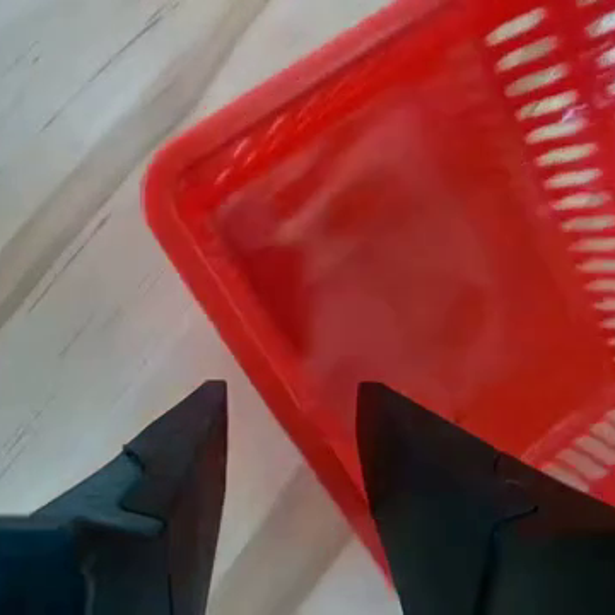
Question: How much left-right adjustment before the fingers are lined up with the red basket @ (470, 221)? I need it in inches. A rough figure will do. Spell it out.
Answer: two inches right

Question: In image space from the wrist cam, does the gripper go up or down toward the red basket @ (470, 221)?
Answer: up

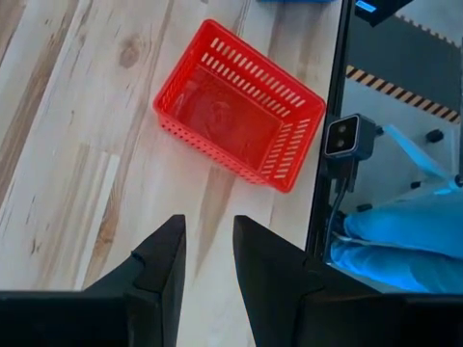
Question: How much left-right adjustment before the fingers are lined up with the red basket @ (234, 106)? I need it in inches. A rough figure will do. Spell it out.
Answer: two inches right

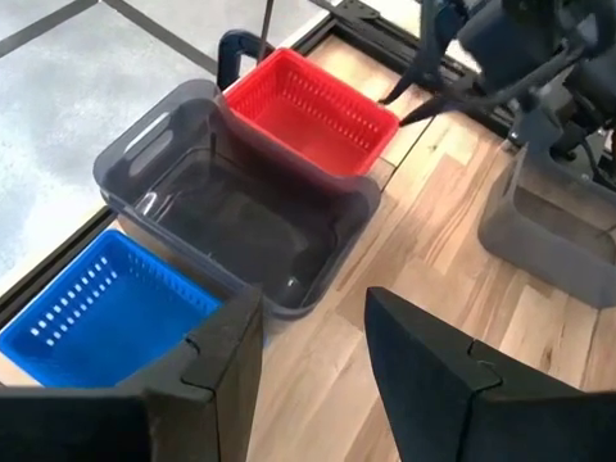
Question: How much left-right adjustment before the fingers are lined up with the blue basket @ (119, 307)? I need it in inches. A rough figure will do. Spell it out.
Answer: six inches left

